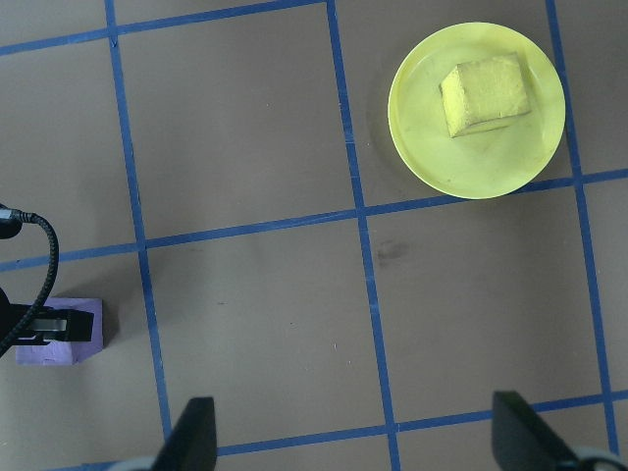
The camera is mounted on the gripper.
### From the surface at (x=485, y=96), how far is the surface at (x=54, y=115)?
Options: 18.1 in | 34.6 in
18.1 in

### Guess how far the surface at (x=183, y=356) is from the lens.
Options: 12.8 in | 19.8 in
19.8 in

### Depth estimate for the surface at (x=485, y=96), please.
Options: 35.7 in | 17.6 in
17.6 in

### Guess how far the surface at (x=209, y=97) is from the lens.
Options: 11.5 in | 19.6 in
19.6 in

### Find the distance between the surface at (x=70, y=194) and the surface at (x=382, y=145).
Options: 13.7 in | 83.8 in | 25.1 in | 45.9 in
13.7 in

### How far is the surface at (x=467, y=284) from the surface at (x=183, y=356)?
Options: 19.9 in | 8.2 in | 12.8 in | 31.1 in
12.8 in

